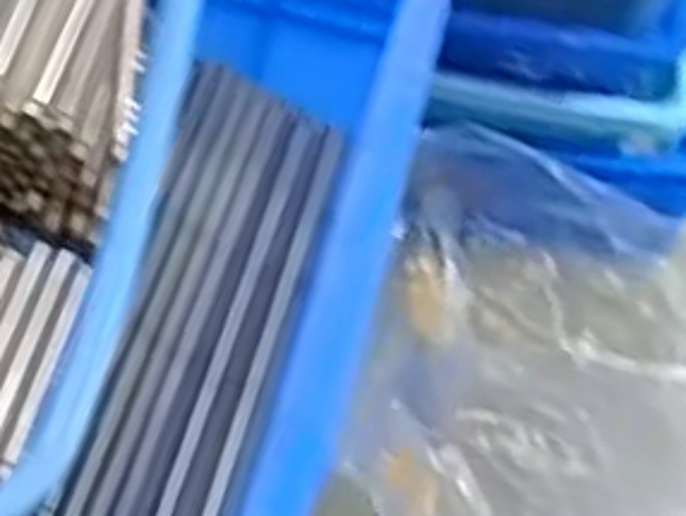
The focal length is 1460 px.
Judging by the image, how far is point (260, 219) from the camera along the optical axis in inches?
21.28

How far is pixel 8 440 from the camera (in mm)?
399

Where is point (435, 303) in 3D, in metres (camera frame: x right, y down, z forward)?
(0.064, 0.032, 1.049)

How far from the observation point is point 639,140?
3.742 feet

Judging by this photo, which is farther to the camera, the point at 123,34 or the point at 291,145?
the point at 291,145

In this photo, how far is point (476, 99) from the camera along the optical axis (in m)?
1.027

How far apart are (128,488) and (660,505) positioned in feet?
2.005

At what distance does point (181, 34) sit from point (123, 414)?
0.126 m

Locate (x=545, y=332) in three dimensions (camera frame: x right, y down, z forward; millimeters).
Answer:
(145, 54, 1084)

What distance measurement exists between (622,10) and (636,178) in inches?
6.58

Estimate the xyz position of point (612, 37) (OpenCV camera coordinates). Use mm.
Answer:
(180, -148, 1026)

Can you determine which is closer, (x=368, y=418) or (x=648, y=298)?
(x=368, y=418)

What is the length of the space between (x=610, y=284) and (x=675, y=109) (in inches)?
5.21

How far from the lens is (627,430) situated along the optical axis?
1036mm

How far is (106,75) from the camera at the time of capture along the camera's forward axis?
0.501 metres

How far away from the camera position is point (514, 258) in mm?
1109

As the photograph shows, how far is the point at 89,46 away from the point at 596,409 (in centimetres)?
63.4

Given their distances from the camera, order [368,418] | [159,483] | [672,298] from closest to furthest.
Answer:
[159,483], [368,418], [672,298]

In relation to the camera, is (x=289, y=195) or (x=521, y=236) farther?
(x=521, y=236)

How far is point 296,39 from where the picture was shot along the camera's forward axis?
22.90 inches

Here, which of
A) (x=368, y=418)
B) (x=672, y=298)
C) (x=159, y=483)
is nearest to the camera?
(x=159, y=483)

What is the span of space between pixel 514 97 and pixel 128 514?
0.644 m

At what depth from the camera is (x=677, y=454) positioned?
1020mm
